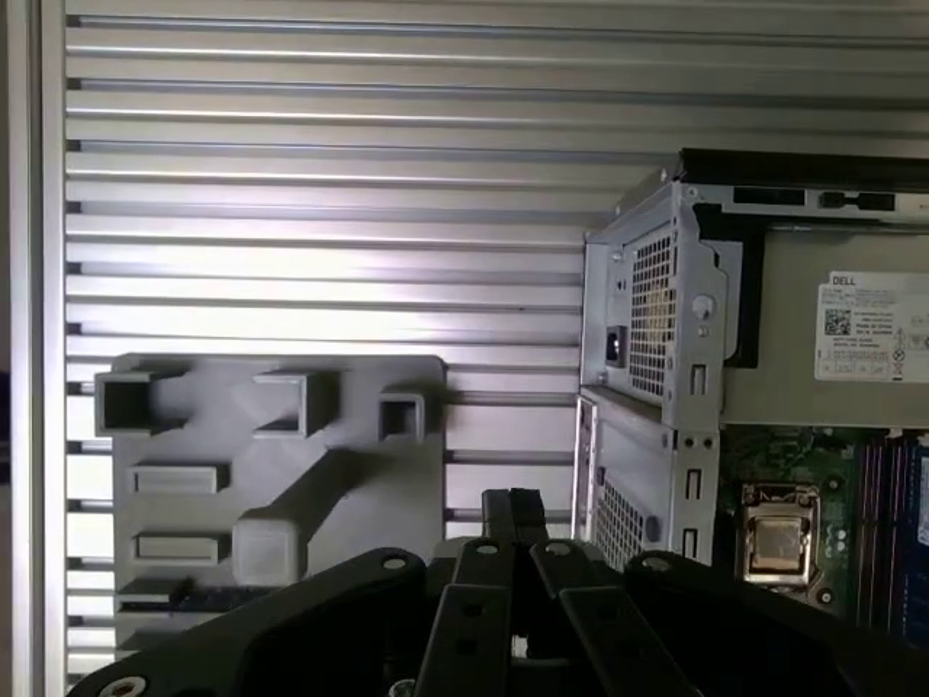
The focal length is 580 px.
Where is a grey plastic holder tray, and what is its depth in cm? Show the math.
Pixel: (263, 471)
Opposite edges: (115, 501), (443, 501)
Size in pixels = 443 − 115 = 328 px
Actual size ≈ 21.5 cm
Distance = focal length × actual size ÷ size in pixels = 580 × 21.5 ÷ 328 = 38.0 cm
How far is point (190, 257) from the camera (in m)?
0.374
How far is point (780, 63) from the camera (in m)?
0.362
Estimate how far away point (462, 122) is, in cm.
36.7
